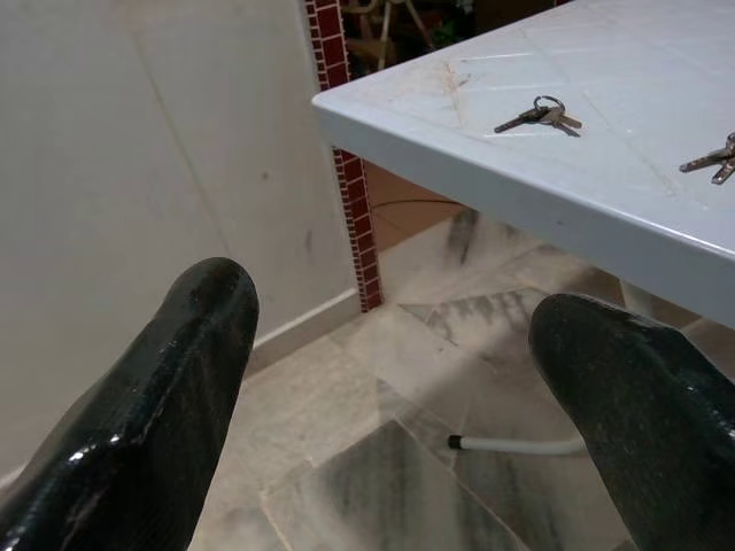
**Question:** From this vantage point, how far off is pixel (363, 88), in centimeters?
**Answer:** 51.7 cm

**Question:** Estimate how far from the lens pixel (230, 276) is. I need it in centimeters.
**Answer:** 9.4 cm

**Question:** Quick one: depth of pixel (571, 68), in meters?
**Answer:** 0.490 m

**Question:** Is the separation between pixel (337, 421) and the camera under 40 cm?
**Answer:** no

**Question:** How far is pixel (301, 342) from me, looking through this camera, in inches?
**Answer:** 47.2 in

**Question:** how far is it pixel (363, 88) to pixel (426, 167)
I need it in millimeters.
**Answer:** 173 mm

